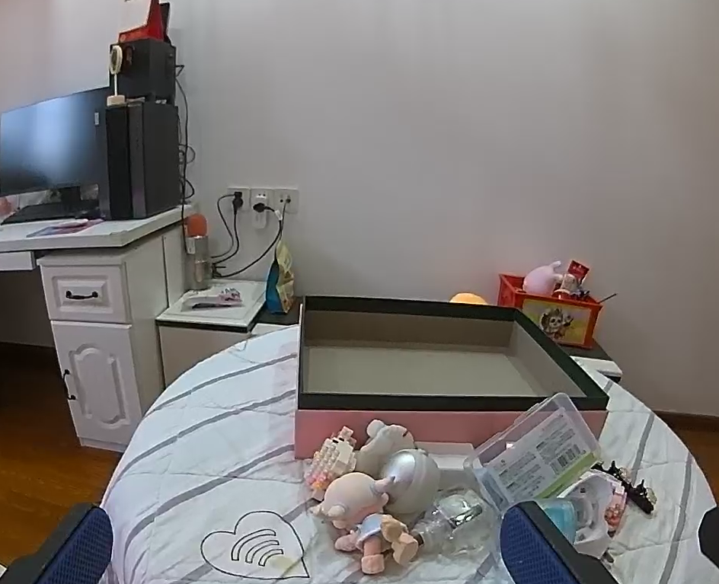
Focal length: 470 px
### If you stretched a string from pixel 161,326 straight to pixel 246,65, how long would it be in m? No need to be exact. Number only.
0.9

